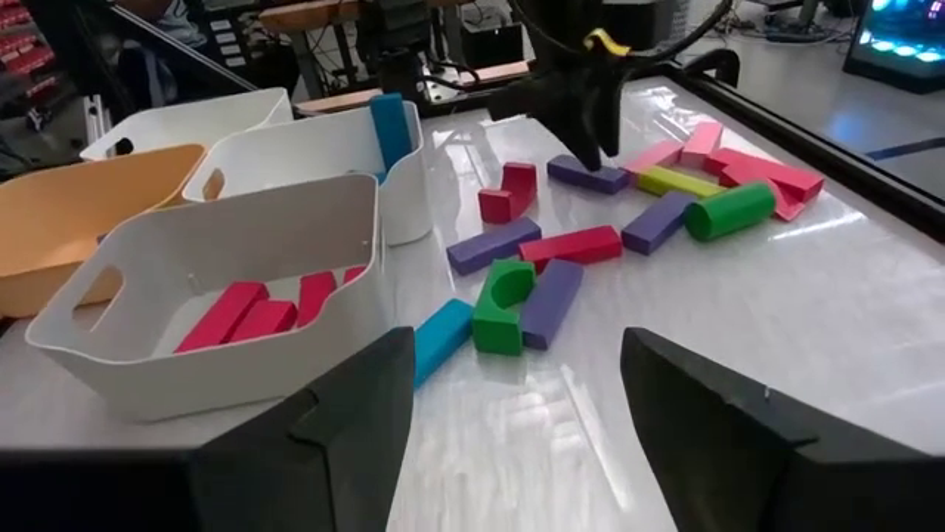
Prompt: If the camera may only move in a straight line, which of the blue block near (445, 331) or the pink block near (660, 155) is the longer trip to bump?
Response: the pink block

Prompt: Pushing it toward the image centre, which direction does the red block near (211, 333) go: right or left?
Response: right

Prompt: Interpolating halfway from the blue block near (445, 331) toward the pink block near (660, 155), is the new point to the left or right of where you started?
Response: right

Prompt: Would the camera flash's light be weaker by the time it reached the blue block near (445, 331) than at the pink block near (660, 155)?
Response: no

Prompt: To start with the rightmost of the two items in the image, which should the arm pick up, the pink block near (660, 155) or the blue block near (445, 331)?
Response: the pink block

